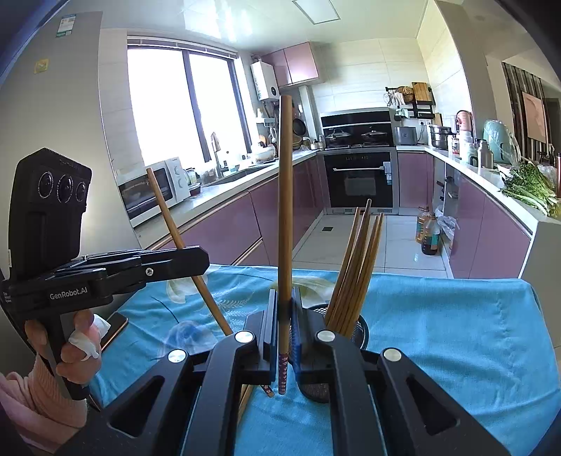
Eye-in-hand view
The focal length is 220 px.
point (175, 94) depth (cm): 133.9
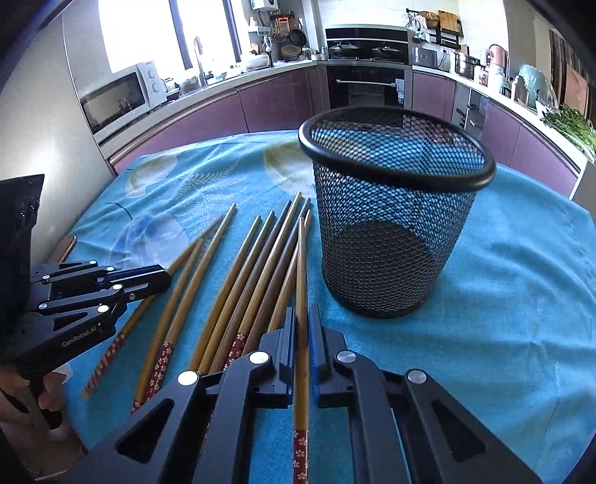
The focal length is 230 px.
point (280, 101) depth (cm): 127.2
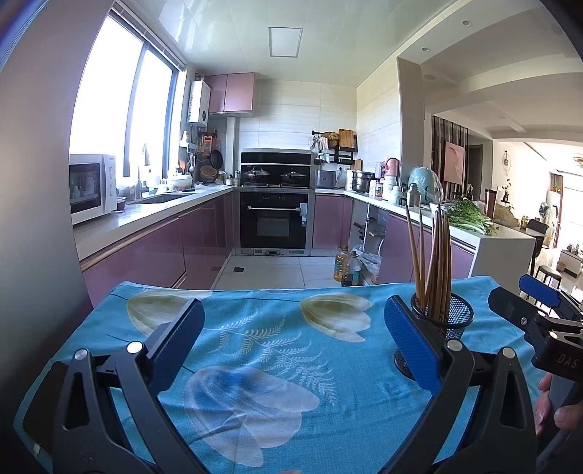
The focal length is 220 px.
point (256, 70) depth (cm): 218.2
